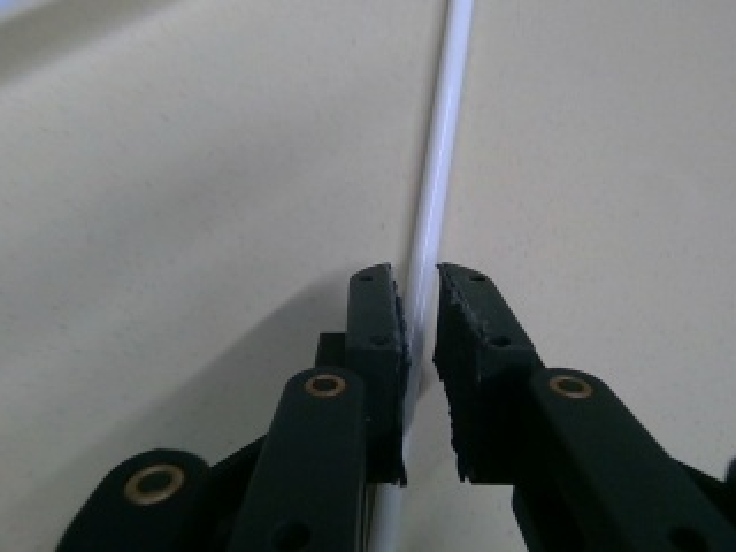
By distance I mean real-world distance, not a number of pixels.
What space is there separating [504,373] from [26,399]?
0.091 metres

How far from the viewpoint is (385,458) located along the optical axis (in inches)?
2.93

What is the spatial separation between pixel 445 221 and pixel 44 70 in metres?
0.105

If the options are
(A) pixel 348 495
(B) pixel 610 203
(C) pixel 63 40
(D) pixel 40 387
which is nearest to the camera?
(A) pixel 348 495

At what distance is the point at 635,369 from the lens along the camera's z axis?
0.129 meters

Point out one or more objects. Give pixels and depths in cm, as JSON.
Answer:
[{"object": "white chopstick", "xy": [442, 139], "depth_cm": 14.1}]

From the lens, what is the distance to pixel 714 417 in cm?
12.9

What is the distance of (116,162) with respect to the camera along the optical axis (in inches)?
4.69

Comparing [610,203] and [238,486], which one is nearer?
[238,486]

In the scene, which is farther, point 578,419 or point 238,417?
point 238,417

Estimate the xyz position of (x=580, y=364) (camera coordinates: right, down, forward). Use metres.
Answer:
(0.054, 0.023, 0.126)

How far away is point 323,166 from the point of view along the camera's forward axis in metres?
0.130

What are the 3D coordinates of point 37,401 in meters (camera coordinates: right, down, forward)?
(-0.065, 0.025, 0.098)

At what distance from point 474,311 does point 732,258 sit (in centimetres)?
11.6

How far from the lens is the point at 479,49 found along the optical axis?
15.7cm

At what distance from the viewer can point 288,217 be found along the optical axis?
4.86 inches

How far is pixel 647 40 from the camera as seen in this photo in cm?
17.6

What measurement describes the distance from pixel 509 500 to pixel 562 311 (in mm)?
49
